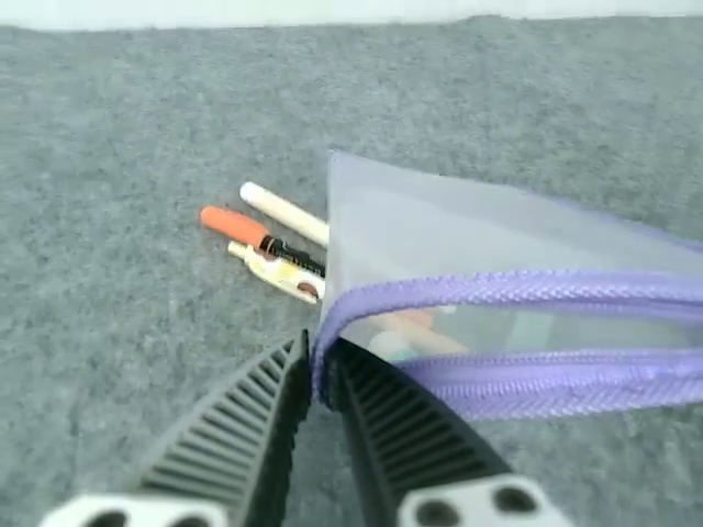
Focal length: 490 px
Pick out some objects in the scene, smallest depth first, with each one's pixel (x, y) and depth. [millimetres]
orange marker: [244, 230]; 266 mm
cream marker: [303, 223]; 276 mm

